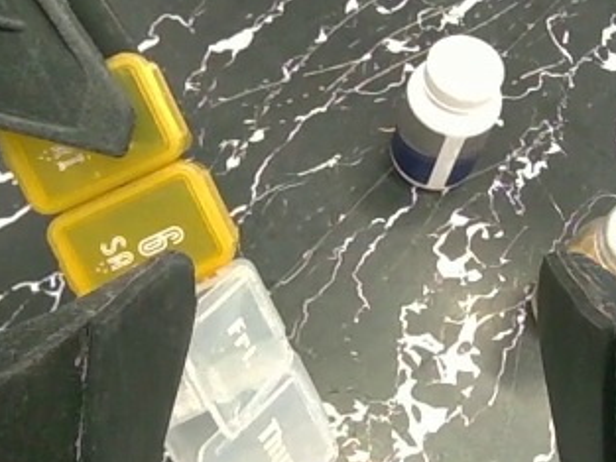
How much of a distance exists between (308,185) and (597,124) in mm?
187

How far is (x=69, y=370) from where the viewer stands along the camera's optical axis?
0.097 m

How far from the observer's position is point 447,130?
1.257ft

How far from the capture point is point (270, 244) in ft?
1.381

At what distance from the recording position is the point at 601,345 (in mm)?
102

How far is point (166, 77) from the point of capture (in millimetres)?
462

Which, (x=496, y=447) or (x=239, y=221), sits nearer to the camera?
(x=496, y=447)

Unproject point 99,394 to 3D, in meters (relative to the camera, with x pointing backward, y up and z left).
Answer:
(-0.106, -0.021, 0.027)

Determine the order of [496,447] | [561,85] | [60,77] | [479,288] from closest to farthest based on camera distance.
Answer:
[60,77], [496,447], [479,288], [561,85]

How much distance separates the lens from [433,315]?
1.339ft

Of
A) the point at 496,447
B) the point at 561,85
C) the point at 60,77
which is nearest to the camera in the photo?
the point at 60,77

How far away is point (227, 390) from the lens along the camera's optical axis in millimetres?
192

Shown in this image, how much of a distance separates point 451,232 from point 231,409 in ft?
0.859

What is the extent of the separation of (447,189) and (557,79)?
0.116 metres

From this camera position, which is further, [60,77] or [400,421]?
[400,421]

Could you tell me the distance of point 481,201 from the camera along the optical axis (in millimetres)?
438

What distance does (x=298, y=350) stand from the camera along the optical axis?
39.8 centimetres

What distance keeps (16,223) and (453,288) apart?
230 mm

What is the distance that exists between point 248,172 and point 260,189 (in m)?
0.013

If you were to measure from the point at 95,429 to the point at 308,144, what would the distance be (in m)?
0.352

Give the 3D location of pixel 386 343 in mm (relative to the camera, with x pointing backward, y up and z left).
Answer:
(-401, -57, -41)

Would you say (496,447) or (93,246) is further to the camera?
(496,447)

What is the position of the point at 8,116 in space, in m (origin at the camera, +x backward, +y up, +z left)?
(-0.184, 0.026, 0.068)
